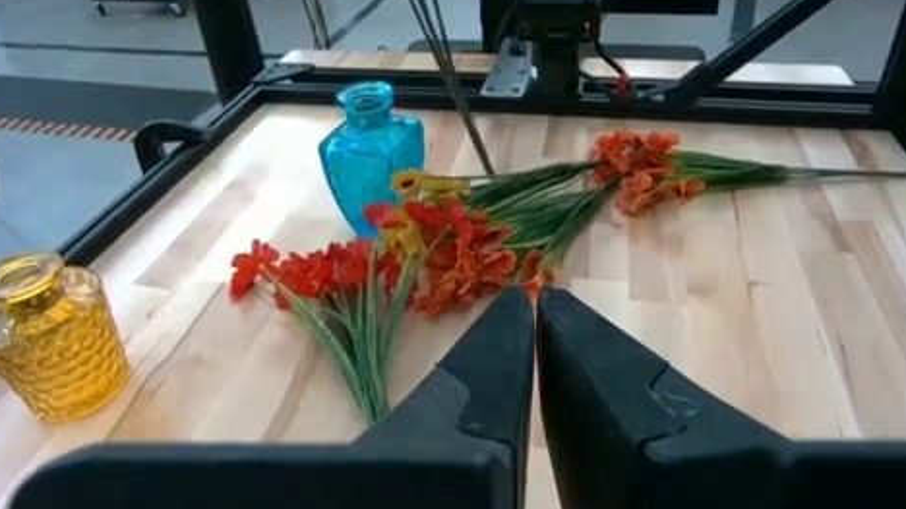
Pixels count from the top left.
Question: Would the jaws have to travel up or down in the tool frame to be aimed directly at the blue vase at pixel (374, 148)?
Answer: down

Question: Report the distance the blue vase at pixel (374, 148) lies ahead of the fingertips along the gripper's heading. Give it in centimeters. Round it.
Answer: around 38 cm

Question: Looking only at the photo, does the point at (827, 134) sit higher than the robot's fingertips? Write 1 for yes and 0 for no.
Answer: 1

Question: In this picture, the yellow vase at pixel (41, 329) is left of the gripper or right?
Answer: left

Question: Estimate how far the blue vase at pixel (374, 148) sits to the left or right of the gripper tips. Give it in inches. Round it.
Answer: left by 4 in

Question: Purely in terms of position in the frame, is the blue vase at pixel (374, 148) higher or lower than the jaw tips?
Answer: higher

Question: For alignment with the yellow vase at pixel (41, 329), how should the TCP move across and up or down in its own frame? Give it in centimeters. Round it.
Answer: left by 26 cm; down by 14 cm

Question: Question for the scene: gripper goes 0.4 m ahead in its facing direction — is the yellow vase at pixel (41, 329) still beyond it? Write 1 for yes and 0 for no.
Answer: 0

